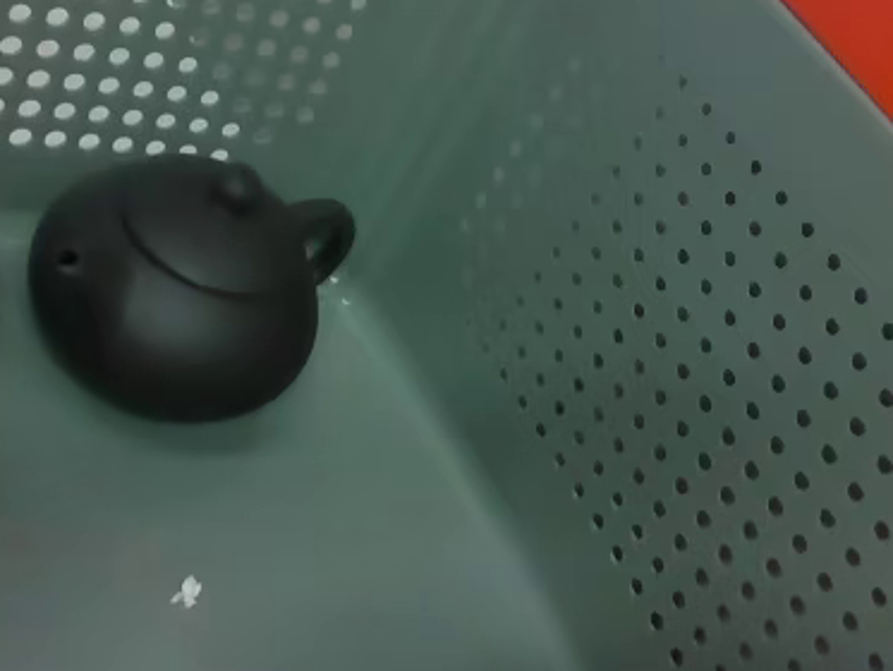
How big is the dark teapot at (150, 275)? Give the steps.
True span: about 8.1 cm
Edge pixels: (34, 233), (315, 336)
Span in the image = sqrt((315 - 34)^2 + (336 - 233)^2) = 299 px
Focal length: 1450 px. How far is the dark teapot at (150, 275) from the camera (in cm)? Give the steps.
Distance from the camera = focal length * true span / span in the image = 1450 * 8.1 / 299 = 39.3 cm
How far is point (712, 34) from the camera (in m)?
0.354
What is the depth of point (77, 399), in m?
0.396
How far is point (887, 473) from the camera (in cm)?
32.0
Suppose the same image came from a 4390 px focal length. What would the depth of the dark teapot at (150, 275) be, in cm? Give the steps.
Distance from the camera = focal length * true span / span in the image = 4390 * 8.1 / 299 = 118.9 cm
